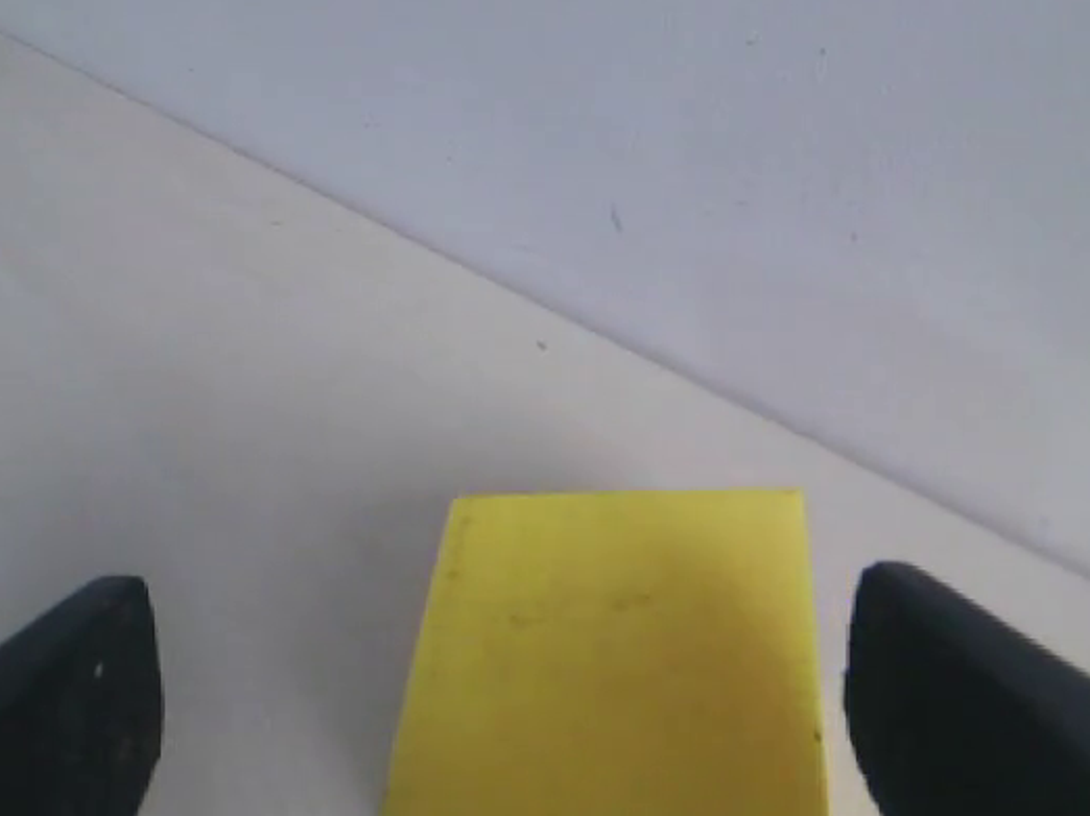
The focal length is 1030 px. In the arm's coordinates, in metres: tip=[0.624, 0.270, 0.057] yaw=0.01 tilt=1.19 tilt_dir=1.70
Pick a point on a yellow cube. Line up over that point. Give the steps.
Yellow cube: at (608, 681)
Where the gripper would land: (544, 736)
Error right in the image ≈ 0.009 m
Error up in the image ≈ 0.007 m
Image right, in the arm's axes = (cos(yaw), sin(yaw)) = (cos(0.01), sin(0.01)) = (1.000, 0.010)
Image up, in the arm's axes = (-sin(yaw), cos(yaw)) = (-0.010, 1.000)
Move = error right × image right + error up × image up = 0.009 × (1.000, 0.010) + 0.007 × (-0.010, 1.000) = (0.009, 0.007) m
Goal = tip + move = (0.624, 0.270) + (0.009, 0.007) = (0.633, 0.277) m
Distance to move = √(0.009² + 0.007²) = 0.011 m
Lined up already (within 0.02 m)? 0.011 < 0.02, so yes
